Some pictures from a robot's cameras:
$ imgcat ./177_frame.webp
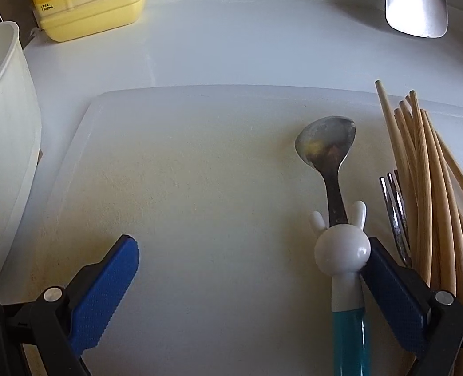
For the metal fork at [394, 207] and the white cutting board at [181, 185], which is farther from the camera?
the white cutting board

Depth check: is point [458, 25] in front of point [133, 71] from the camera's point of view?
no

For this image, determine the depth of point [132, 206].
approximately 13.2cm

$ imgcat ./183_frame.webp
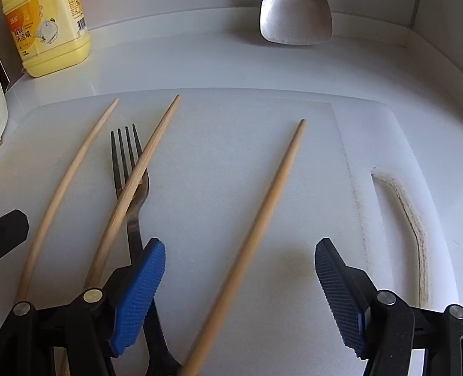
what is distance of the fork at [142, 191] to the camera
approximately 15.3cm

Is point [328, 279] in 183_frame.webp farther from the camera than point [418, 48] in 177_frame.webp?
no

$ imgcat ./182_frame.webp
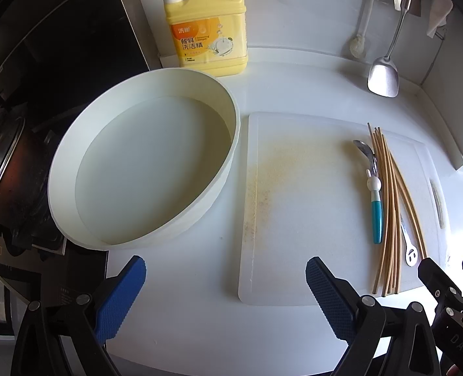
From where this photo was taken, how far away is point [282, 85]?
approximately 34.8cm

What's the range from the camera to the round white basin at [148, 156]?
approximately 26.3cm

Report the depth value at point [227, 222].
approximately 23.8cm

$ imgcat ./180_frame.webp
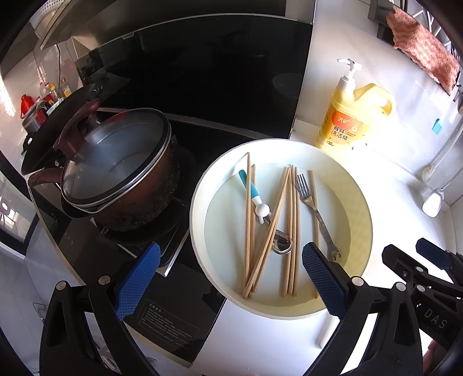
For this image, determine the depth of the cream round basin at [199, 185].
approximately 25.0cm

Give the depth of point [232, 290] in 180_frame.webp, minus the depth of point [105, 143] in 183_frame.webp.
3.0cm

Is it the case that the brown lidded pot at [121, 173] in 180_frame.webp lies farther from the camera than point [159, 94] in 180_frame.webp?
no

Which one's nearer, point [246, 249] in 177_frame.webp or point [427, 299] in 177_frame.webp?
point [427, 299] in 177_frame.webp

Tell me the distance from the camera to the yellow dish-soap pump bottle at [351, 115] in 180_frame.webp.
approximately 25.8cm

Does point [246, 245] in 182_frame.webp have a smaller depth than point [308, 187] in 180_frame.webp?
yes

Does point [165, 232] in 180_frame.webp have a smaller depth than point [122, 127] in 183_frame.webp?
no

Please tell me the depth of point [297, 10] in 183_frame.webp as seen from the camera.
approximately 26.7cm

